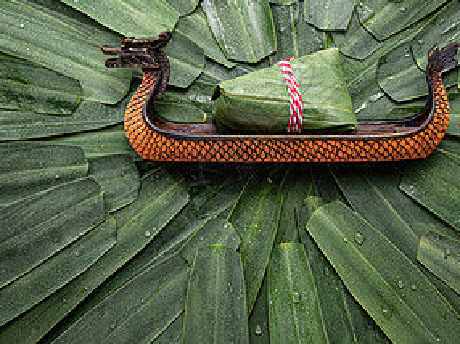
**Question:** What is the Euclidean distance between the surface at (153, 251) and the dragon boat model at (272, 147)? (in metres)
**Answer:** They're about 0.105m apart.

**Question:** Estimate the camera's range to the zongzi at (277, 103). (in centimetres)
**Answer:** Depth: 35.8cm.

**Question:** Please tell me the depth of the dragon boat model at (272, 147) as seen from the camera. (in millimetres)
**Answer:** It's about 360mm away.

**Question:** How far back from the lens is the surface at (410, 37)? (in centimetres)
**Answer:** Estimated at 40.5cm.

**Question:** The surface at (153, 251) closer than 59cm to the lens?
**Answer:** yes

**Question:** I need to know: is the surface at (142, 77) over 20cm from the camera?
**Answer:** yes

